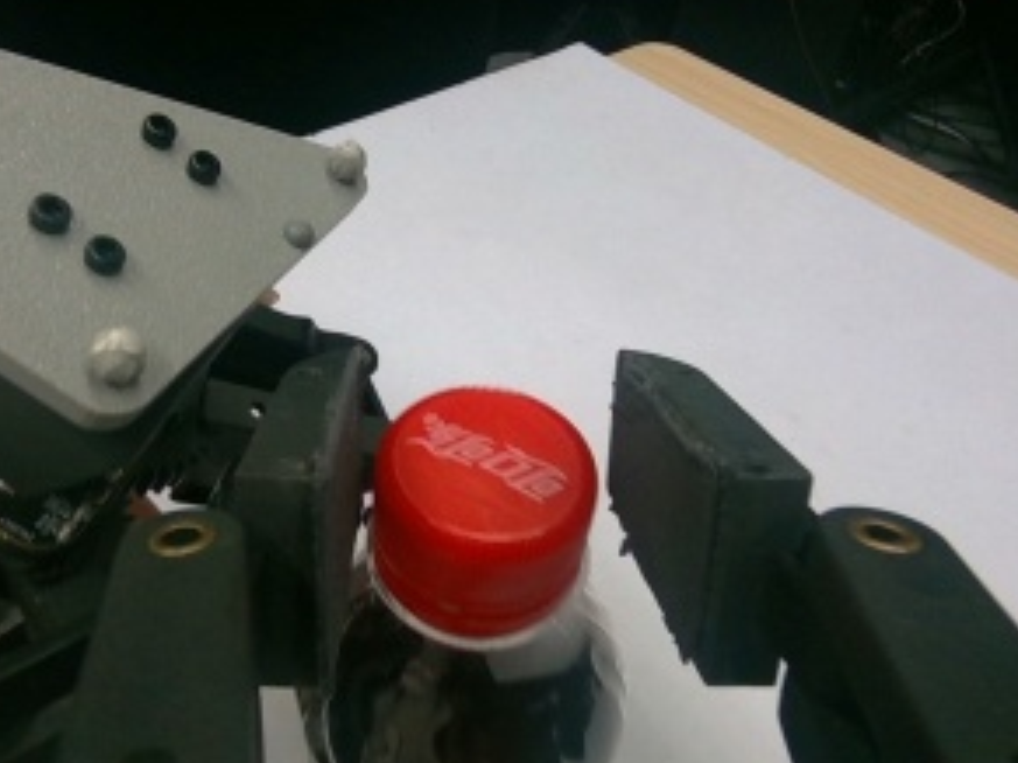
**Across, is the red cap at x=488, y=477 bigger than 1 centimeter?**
yep

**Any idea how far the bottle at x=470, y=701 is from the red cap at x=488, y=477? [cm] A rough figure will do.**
5 centimeters

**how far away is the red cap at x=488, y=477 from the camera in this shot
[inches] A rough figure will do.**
3 inches

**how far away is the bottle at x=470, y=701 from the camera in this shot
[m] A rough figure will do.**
0.12 meters

